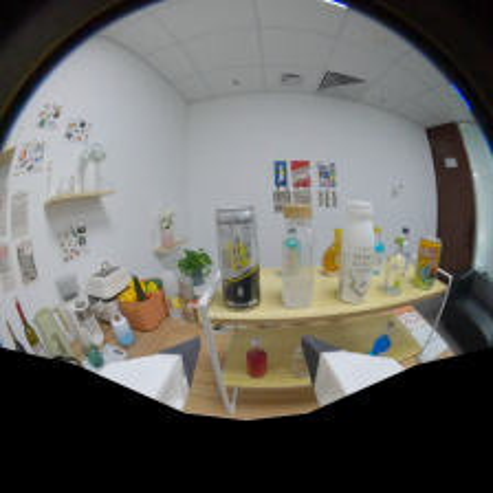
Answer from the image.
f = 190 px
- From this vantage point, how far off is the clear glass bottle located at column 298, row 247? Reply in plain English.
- The clear glass bottle located at column 298, row 247 sits 0.241 metres from the camera.
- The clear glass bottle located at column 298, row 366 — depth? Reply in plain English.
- The range from the camera to the clear glass bottle located at column 298, row 366 is 0.288 metres.
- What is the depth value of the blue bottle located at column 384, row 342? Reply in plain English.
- The range from the camera to the blue bottle located at column 384, row 342 is 0.270 metres.
